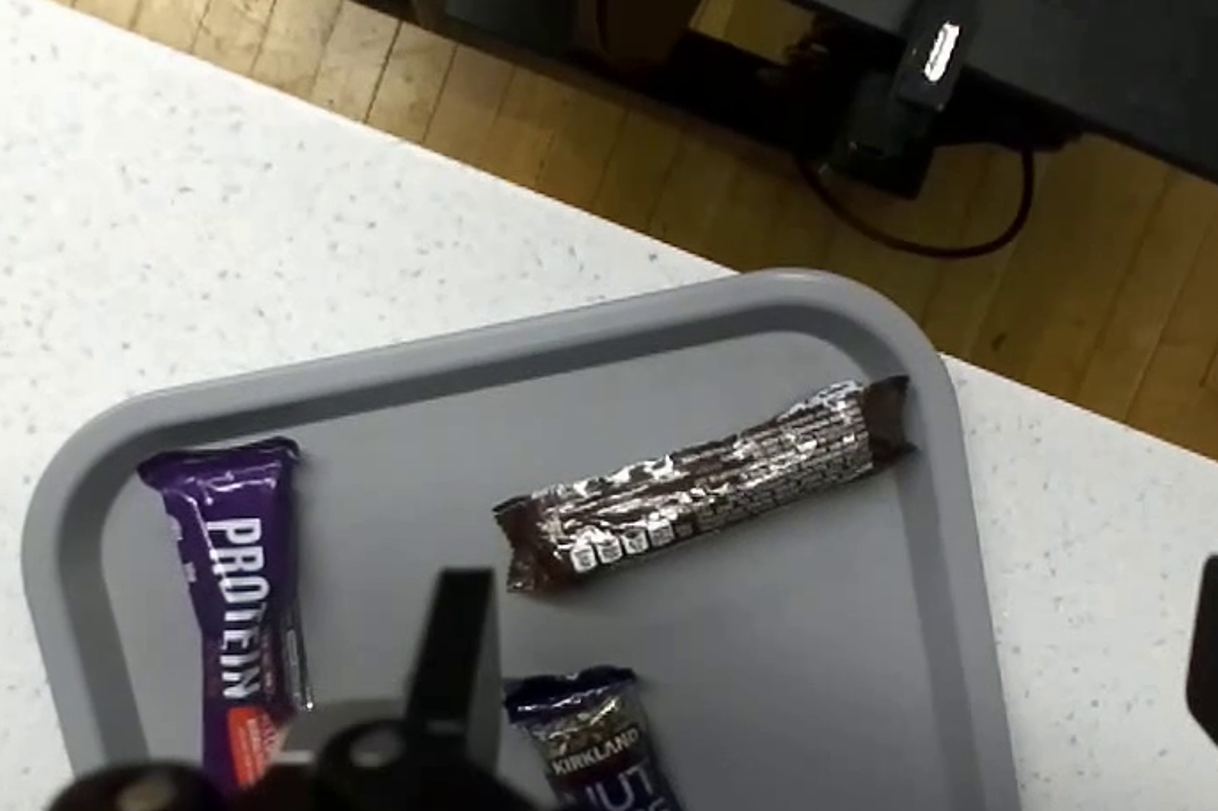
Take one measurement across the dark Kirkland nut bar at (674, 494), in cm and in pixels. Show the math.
Real size ≈ 13.3 cm
Edges: (511, 552), (903, 413)
Apparent size = sqrt((903 - 511)^2 + (552 - 413)^2) = 416 px
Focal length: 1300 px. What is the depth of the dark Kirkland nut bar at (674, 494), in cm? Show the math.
Distance from the camera = focal length * real size / apparent size = 1300 * 13.3 / 416 = 41.6 cm
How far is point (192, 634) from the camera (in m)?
0.433
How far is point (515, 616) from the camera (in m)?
0.437
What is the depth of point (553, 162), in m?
1.255
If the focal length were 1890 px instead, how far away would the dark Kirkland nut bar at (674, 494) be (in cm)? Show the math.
Distance from the camera = focal length * real size / apparent size = 1890 * 13.3 / 416 = 60.4 cm
